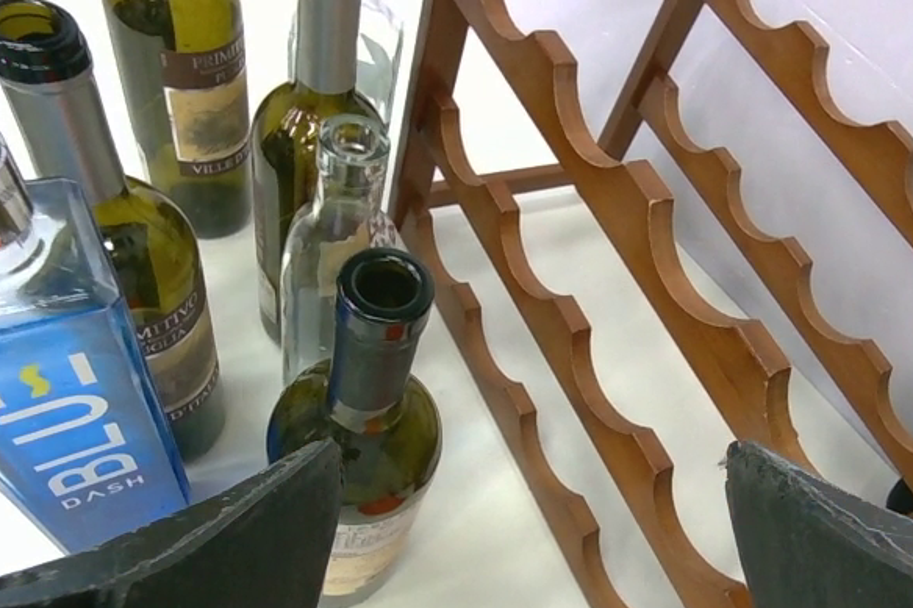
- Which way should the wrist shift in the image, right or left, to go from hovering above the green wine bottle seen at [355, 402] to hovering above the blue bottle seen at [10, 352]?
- Left
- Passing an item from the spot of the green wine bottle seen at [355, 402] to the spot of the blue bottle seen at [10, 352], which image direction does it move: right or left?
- Left
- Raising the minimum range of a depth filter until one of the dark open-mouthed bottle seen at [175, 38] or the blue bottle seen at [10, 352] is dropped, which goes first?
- The blue bottle
